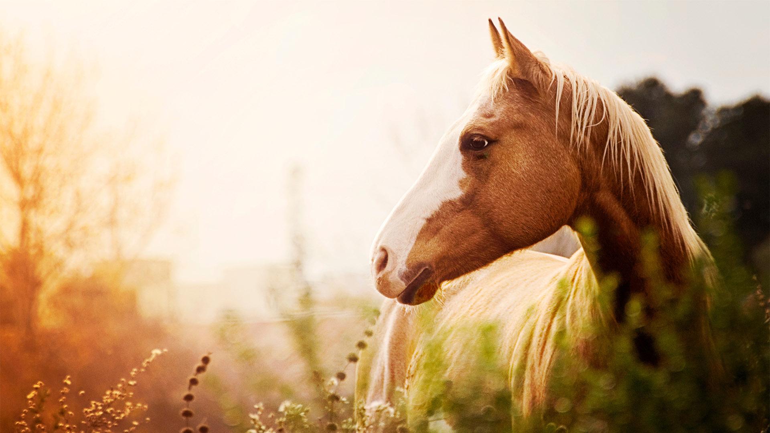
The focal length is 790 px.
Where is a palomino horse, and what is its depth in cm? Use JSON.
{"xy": [513, 208], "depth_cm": 183.1}
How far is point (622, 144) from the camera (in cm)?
176.9
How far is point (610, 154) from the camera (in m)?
1.79
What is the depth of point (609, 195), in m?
1.79
